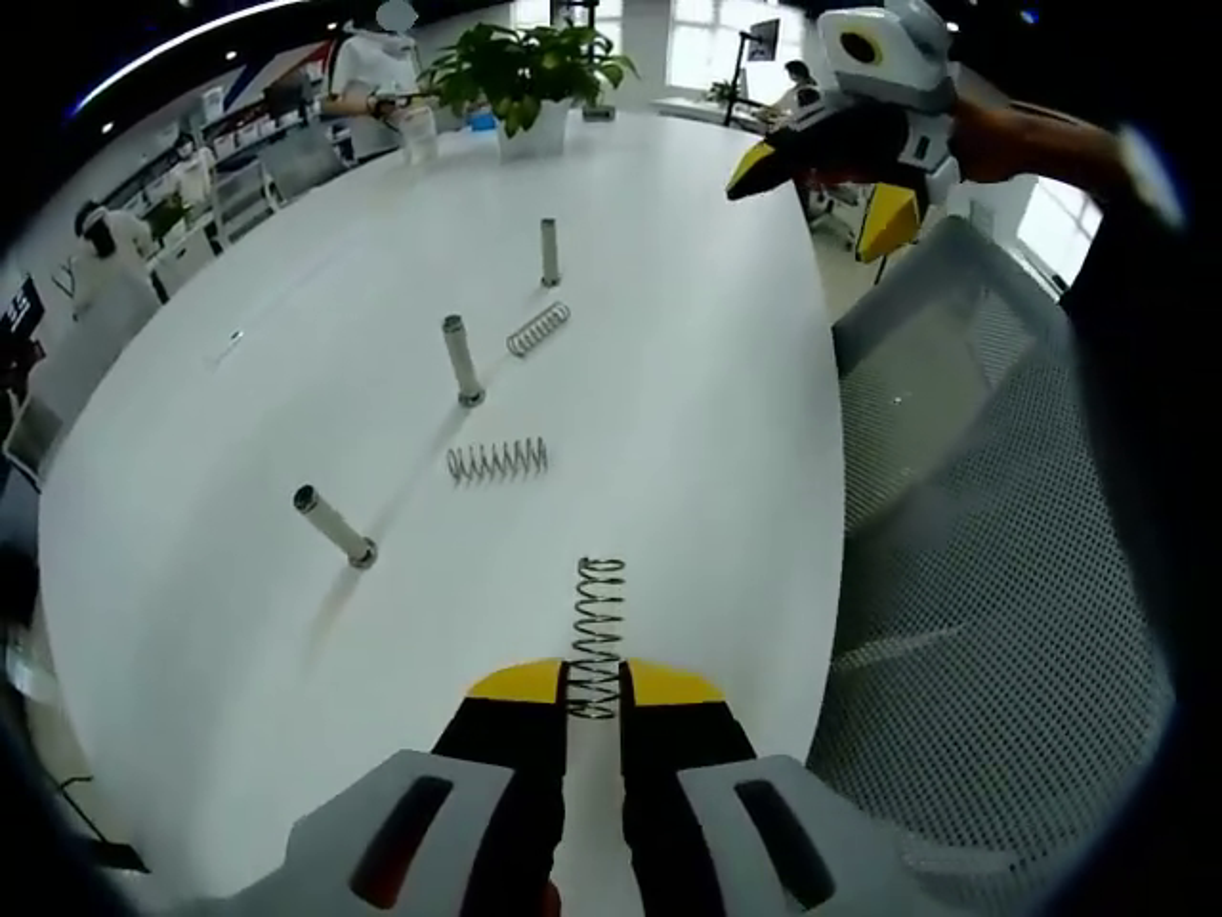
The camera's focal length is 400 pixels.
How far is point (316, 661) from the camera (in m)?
0.15
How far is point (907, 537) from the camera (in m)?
0.20
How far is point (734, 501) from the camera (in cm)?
20.3
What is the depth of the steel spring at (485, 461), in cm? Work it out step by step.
Actual size ≈ 5.4 cm
Edges: (449, 466), (546, 454)
Size in pixels = √((546 - 449)² + (466 - 454)²) = 98 px
Distance from the camera = focal length · actual size / size in pixels = 400 · 5.4 / 98 = 22.0 cm
